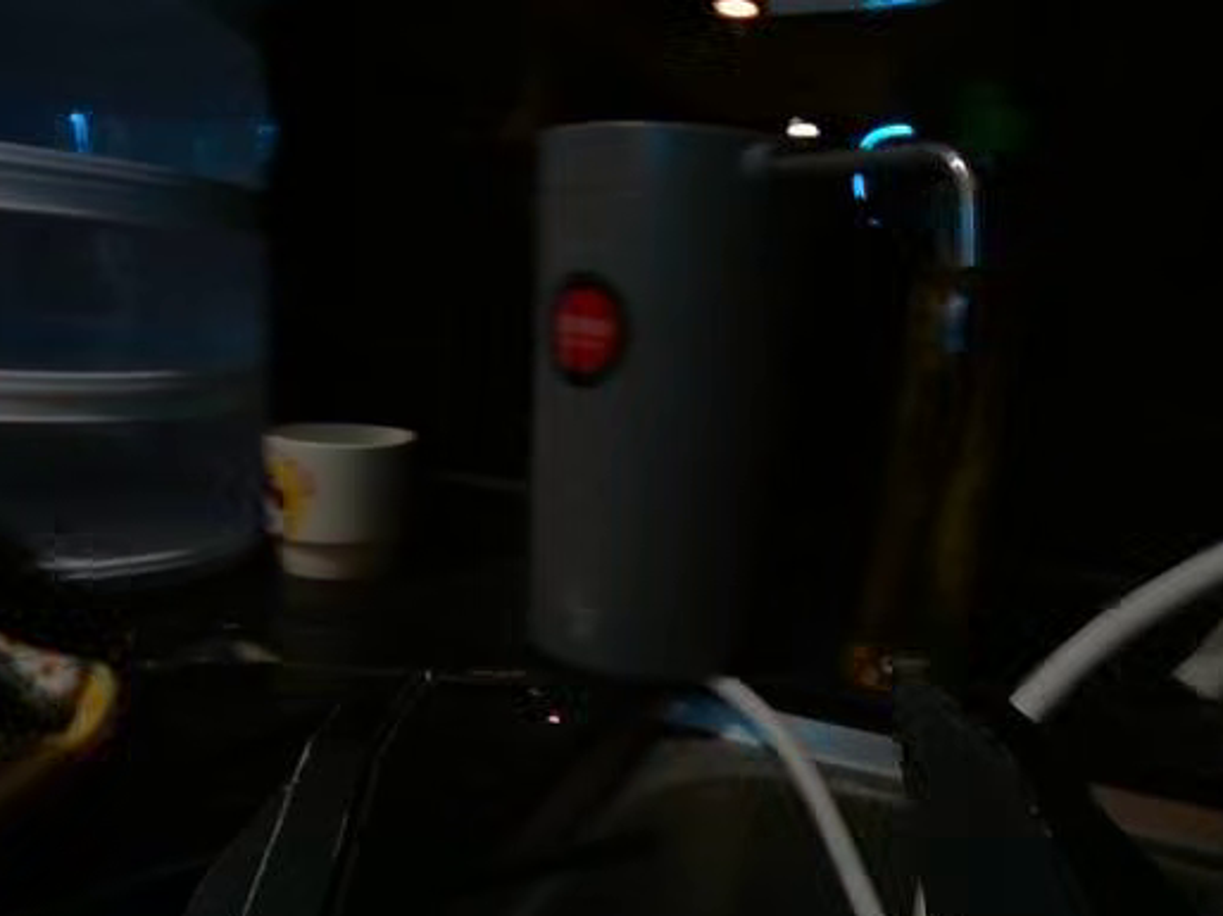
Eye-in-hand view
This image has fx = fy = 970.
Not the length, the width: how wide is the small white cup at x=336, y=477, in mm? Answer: My estimate is 77mm.
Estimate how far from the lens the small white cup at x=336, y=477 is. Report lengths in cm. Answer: The small white cup at x=336, y=477 sits about 54cm away.
